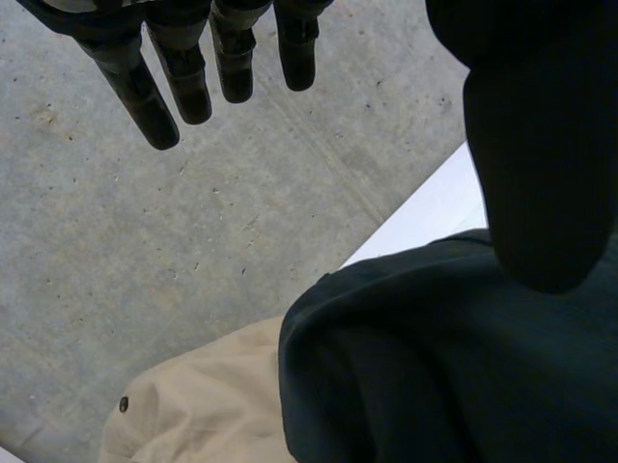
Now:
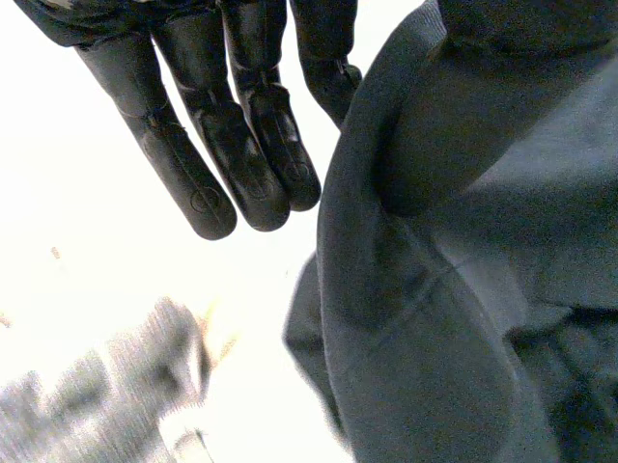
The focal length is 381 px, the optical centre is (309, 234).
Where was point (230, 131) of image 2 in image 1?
moved
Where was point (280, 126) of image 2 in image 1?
moved
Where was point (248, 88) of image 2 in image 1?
moved
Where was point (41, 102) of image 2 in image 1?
[83, 215]
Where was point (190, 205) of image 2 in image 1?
moved
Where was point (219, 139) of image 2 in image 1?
moved
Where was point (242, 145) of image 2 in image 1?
moved
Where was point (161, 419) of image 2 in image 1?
out of view
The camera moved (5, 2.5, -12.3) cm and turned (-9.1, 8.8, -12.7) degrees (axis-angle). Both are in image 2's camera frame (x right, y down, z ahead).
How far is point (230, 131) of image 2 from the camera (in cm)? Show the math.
Same point in image 1: it moved, so can't triangulate
Depth ≈ 12.8 cm
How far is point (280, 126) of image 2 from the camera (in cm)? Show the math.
Same point in image 1: it moved, so can't triangulate
Depth ≈ 13.9 cm
